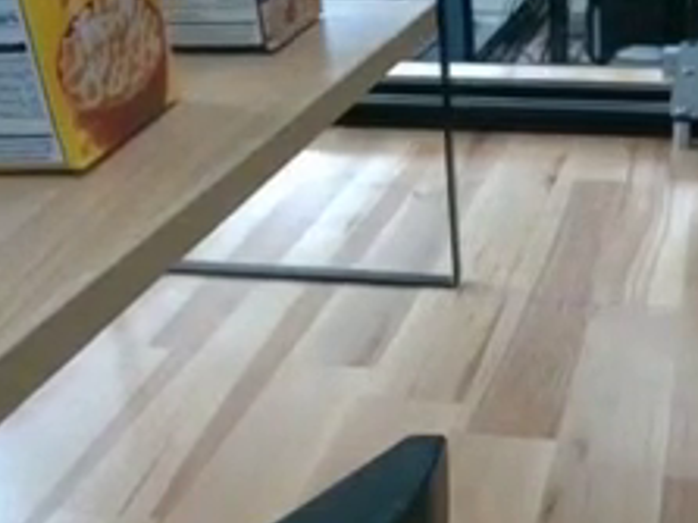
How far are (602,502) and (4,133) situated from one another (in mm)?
232

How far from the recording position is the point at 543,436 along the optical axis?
0.409m

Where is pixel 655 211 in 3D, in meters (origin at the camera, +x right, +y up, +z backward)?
(0.187, 0.031, -0.599)

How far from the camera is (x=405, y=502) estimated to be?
8.6 centimetres

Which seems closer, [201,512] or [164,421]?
[201,512]

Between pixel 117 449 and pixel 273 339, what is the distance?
97 millimetres

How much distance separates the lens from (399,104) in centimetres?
79.2

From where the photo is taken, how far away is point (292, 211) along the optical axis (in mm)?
657

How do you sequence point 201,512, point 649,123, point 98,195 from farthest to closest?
point 649,123
point 201,512
point 98,195

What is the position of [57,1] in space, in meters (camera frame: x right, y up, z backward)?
(-0.072, 0.066, -0.285)

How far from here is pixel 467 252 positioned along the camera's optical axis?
22.69 inches

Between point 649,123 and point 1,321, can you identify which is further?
point 649,123

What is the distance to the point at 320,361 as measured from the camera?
19.14 inches

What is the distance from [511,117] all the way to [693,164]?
0.500 ft

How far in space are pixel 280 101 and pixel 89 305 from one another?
0.442ft

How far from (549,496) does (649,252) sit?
0.724 ft

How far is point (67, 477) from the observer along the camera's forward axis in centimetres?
43.0

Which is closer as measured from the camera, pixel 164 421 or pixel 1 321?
pixel 1 321

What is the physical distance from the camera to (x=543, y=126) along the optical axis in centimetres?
75.2

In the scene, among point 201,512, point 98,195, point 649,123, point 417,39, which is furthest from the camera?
point 649,123

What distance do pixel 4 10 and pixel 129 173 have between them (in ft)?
0.162

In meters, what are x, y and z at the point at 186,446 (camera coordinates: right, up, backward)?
(-0.064, -0.076, -0.439)

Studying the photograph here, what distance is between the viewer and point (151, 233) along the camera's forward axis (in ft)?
0.840
